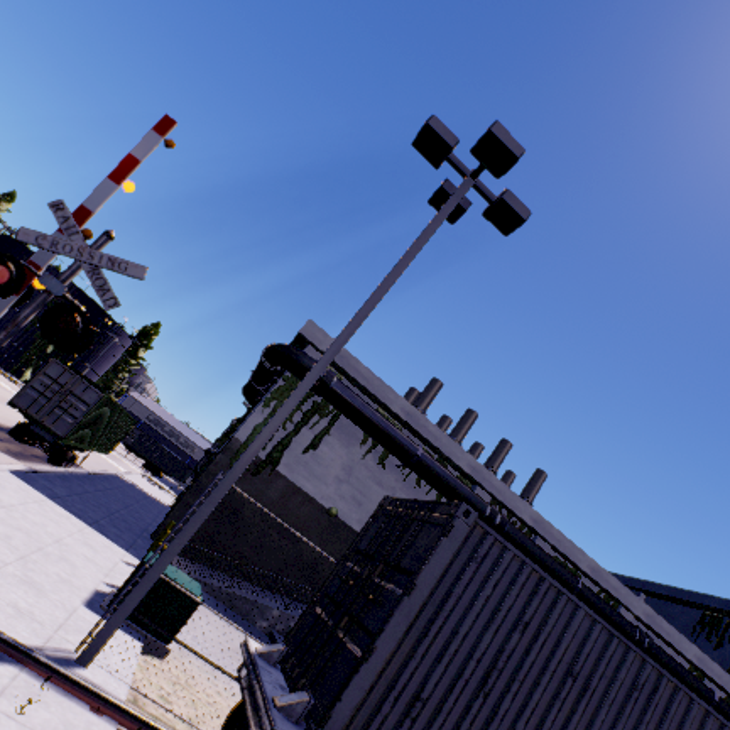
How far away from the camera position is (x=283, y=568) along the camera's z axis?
2165 centimetres

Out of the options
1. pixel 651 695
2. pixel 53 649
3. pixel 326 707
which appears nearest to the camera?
pixel 326 707

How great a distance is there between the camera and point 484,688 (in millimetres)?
5147

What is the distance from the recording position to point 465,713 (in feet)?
16.6

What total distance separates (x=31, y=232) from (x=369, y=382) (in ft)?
50.7

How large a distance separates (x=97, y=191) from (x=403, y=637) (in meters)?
8.87

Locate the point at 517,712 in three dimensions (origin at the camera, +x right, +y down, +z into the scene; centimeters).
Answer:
(161, 364, 522)

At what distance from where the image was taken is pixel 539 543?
24797 millimetres

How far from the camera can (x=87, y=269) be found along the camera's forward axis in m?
9.41

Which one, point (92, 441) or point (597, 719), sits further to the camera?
point (92, 441)

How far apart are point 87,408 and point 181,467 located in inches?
2278

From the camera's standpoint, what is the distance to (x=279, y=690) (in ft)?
18.1

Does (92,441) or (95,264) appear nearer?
(95,264)

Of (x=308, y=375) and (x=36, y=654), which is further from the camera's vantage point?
(x=308, y=375)

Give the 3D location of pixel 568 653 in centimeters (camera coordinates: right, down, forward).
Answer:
(224, 317, 552)

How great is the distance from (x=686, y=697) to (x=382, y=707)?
381 centimetres

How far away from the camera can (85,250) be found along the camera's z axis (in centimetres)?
943

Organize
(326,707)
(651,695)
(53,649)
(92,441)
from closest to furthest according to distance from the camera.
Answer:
(326,707) → (651,695) → (53,649) → (92,441)

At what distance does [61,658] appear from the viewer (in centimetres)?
663

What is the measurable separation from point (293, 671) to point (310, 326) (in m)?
17.9

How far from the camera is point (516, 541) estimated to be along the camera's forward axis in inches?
914

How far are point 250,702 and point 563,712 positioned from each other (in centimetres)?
339

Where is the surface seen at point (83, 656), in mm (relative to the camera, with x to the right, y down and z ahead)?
(-3659, 3829, 6792)
